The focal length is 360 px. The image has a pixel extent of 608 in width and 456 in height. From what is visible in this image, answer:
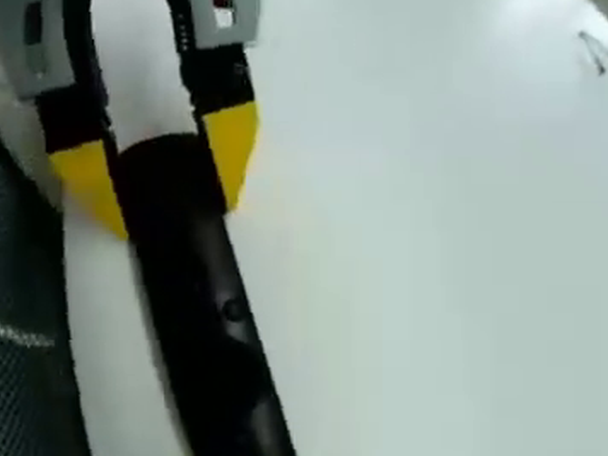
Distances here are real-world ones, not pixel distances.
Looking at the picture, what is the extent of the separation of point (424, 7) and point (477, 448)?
0.334m

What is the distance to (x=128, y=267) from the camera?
0.461 ft

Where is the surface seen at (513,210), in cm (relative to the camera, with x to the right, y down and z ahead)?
(13.2, -1.6, 20.1)

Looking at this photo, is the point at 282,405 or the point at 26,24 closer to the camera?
the point at 26,24

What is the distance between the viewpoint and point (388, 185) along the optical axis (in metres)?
0.184

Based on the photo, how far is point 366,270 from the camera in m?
0.164

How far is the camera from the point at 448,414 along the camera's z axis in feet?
0.483

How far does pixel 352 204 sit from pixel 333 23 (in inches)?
5.78

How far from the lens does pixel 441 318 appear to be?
16.4 cm

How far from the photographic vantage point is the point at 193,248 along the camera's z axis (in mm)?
137

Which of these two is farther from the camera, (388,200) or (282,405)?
(388,200)

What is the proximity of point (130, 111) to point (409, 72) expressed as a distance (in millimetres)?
176

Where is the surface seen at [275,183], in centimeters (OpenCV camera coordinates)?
(-1.3, -2.1, 17.0)

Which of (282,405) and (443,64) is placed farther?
(443,64)

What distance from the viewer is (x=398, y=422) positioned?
14.1 cm

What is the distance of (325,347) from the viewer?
14.7cm

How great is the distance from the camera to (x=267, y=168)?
173mm

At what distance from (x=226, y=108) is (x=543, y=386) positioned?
219 mm

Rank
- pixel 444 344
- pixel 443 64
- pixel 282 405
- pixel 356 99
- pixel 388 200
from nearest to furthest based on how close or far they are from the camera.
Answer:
pixel 282 405
pixel 444 344
pixel 388 200
pixel 356 99
pixel 443 64

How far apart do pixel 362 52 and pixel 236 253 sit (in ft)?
0.538

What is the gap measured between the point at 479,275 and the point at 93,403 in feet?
0.642

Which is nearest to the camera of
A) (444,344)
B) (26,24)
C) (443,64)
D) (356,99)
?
(26,24)

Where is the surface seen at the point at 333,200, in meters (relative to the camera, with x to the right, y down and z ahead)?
(0.014, -0.013, 0.174)
